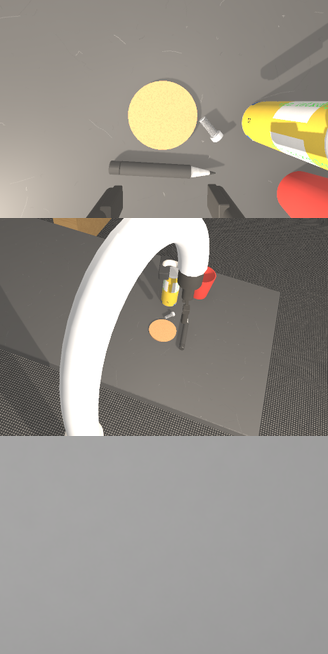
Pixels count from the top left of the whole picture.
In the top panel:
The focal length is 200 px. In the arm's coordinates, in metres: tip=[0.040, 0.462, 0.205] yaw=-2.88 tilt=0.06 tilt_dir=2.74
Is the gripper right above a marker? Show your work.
Marker: pixel (156, 170)
Going straight down, the gripper lands at: (161, 157)
Offset right in the image: about -0.006 m
Offset up in the image: about -0.011 m
Image right, in the arm's axes = (cos(yaw), sin(yaw)) = (cos(-2.88), sin(-2.88)) = (-0.966, -0.259)
Image up, in the arm's axes = (-sin(yaw), cos(yaw)) = (0.259, -0.966)
Move = offset right * image right + offset up * image up = -0.006 * (-0.966, -0.259) + (-0.011) * (0.259, -0.966) = (0.003, 0.012) m
Goal = tip + move = (0.040, 0.462) + (0.003, 0.012) = (0.043, 0.474) m
Length of the move = sqrt(0.003^2 + 0.012^2) = 0.012 m
Lined up (within 0.02 m)? 0.012 < 0.02, so yes
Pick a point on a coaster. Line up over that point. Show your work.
Coaster: pixel (162, 115)
Going straight down, the gripper lands at: (161, 157)
Offset right in the image: about 0.002 m
Offset up in the image: about 0.054 m
Image right, in the arm's axes = (cos(yaw), sin(yaw)) = (cos(-2.88), sin(-2.88)) = (-0.966, -0.259)
Image up, in the arm's axes = (-sin(yaw), cos(yaw)) = (0.259, -0.966)
Move = offset right * image right + offset up * image up = 0.002 * (-0.966, -0.259) + 0.054 * (0.259, -0.966) = (0.012, -0.053) m
Goal = tip + move = (0.040, 0.462) + (0.012, -0.053) = (0.052, 0.409) m
Length of the move = sqrt(0.012^2 + (-0.053)^2) = 0.054 m
Lined up already (within 0.02 m)? 0.054 >= 0.02, so no
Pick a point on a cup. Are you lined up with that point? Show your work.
Cup: pixel (319, 209)
Going straight down, the gripper lands at: (161, 157)
Offset right in the image: about 0.153 m
Offset up in the image: about -0.035 m
Image right, in the arm's axes = (cos(yaw), sin(yaw)) = (cos(-2.88), sin(-2.88)) = (-0.966, -0.259)
Image up, in the arm's axes = (-sin(yaw), cos(yaw)) = (0.259, -0.966)
Move = offset right * image right + offset up * image up = 0.153 * (-0.966, -0.259) + (-0.035) * (0.259, -0.966) = (-0.157, -0.006) m
Goal = tip + move = (0.040, 0.462) + (-0.157, -0.006) = (-0.117, 0.456) m
Length of the move = sqrt((-0.157)^2 + (-0.006)^2) = 0.157 m
Lined up (within 0.02 m)? 0.157 >= 0.02, so no
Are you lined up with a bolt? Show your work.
Bolt: pixel (211, 130)
Going straight down, the gripper lands at: (161, 157)
Offset right in the image: about 0.062 m
Offset up in the image: about 0.036 m
Image right, in the arm's axes = (cos(yaw), sin(yaw)) = (cos(-2.88), sin(-2.88)) = (-0.966, -0.259)
Image up, in the arm's axes = (-sin(yaw), cos(yaw)) = (0.259, -0.966)
Move = offset right * image right + offset up * image up = 0.062 * (-0.966, -0.259) + 0.036 * (0.259, -0.966) = (-0.051, -0.051) m
Goal = tip + move = (0.040, 0.462) + (-0.051, -0.051) = (-0.011, 0.411) m
Length of the move = sqrt((-0.051)^2 + (-0.051)^2) = 0.072 m
Lined up (within 0.02 m)? 0.072 >= 0.02, so no
